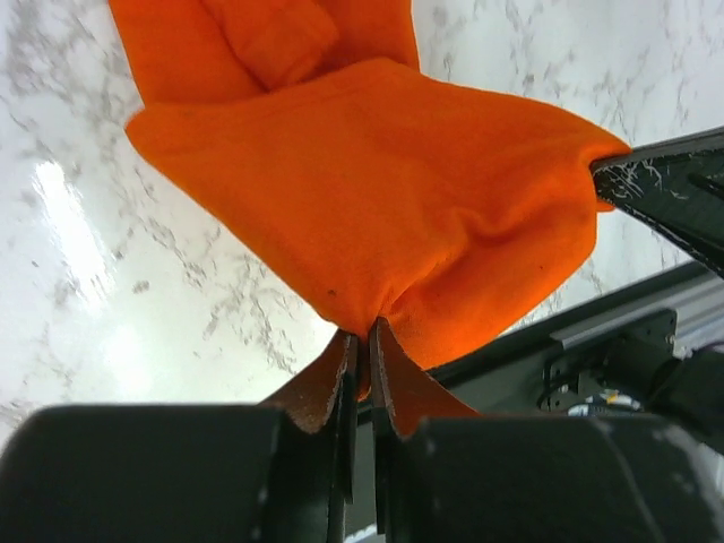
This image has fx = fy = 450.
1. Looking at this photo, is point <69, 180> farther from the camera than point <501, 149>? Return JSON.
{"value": true}
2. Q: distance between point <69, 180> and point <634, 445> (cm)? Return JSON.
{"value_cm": 30.7}
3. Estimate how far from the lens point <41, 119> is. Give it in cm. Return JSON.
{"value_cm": 24.6}
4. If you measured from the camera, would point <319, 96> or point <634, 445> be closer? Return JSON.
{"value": "point <634, 445>"}
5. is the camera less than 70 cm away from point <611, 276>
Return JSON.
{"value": true}
